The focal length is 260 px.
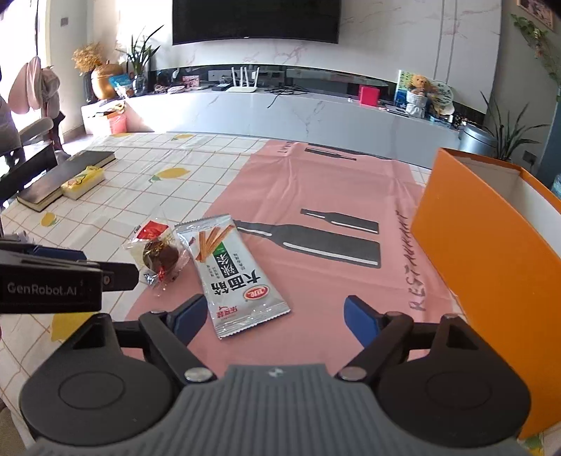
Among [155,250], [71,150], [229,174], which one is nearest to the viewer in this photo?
[155,250]

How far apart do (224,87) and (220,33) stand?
419 mm

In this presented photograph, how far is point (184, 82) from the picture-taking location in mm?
1709

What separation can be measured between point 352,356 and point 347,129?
155.7cm

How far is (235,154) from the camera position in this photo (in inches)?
16.97

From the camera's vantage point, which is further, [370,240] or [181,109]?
[181,109]

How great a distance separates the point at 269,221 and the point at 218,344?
0.157 metres

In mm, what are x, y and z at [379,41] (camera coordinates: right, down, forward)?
(662, -1260, 1251)

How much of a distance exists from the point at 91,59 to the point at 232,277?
2.549 m

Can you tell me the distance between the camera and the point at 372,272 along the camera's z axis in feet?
0.804

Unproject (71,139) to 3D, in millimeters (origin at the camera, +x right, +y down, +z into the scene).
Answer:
(-1956, -928, 1807)

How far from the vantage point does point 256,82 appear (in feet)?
5.181

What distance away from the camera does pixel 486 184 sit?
6.82 inches

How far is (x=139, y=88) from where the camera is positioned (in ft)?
5.364

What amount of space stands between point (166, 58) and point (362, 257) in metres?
2.200

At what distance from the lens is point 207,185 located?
358 mm

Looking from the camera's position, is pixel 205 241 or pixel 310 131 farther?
pixel 310 131

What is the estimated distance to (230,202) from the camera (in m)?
0.327

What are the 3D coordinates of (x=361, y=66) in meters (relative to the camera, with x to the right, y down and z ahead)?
(0.556, -1.122, 1.401)

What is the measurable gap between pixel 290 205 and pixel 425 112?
1.665 meters

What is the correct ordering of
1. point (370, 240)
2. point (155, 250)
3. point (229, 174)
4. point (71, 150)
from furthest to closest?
1. point (71, 150)
2. point (229, 174)
3. point (370, 240)
4. point (155, 250)

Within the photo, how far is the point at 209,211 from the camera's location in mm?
311

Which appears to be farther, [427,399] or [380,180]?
[380,180]
